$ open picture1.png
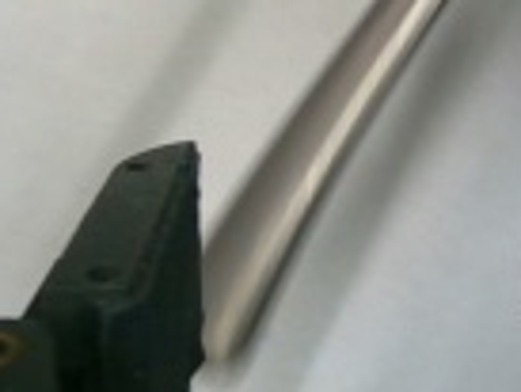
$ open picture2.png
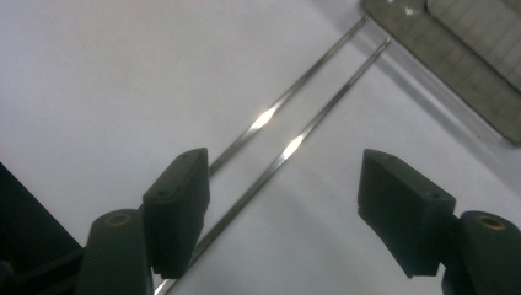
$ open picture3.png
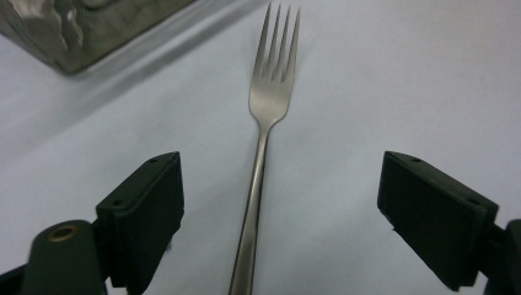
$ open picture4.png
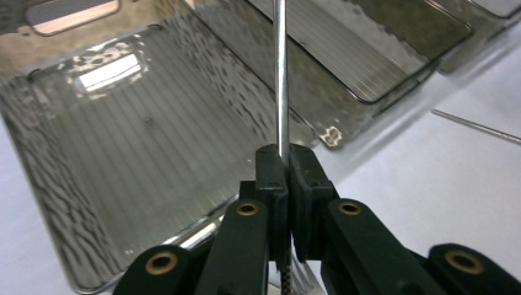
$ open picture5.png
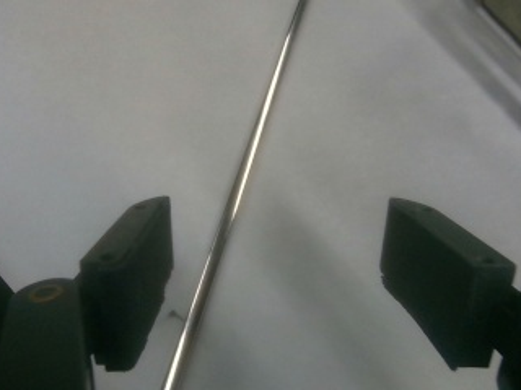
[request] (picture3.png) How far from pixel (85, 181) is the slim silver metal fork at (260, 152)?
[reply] The real-world distance between the slim silver metal fork at (260, 152) and pixel (85, 181) is approximately 0.096 meters.
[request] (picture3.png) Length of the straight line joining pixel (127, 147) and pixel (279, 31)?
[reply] A string stretched from pixel (127, 147) to pixel (279, 31) would measure 0.114 meters.
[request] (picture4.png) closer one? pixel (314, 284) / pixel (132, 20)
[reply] When pixel (314, 284) and pixel (132, 20) are compared by distance to the camera, the closer is pixel (314, 284).
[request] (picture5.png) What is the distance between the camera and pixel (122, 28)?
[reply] The camera is separated from pixel (122, 28) by 0.154 meters.
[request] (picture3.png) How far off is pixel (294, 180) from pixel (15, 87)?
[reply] Measured point to point, pixel (15, 87) and pixel (294, 180) are 0.166 meters apart.
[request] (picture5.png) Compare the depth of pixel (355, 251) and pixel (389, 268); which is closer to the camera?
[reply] Between pixel (355, 251) and pixel (389, 268), the lens is nearest to pixel (389, 268).
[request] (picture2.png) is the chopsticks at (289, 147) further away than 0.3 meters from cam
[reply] no
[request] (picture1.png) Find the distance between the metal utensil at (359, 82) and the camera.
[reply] Seen from the camera, the metal utensil at (359, 82) lies at a depth of 0.138 meters.
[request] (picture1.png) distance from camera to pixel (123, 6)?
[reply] The z-distance from the camera to pixel (123, 6) is 0.201 meters.
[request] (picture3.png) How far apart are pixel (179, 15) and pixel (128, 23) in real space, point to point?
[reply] Pixel (128, 23) lies at a distance from pixel (179, 15) of about 0.033 meters.
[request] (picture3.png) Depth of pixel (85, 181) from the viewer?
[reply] Judging by eye, pixel (85, 181) is 0.142 meters from the camera.
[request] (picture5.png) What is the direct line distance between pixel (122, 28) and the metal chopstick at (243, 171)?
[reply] The distance of pixel (122, 28) from the metal chopstick at (243, 171) is about 0.084 meters.
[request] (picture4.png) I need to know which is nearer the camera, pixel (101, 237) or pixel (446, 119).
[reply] In the depth comparison of pixel (101, 237) and pixel (446, 119), the closer one is pixel (101, 237).
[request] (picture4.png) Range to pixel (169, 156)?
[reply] The camera depth at pixel (169, 156) is 0.240 meters.
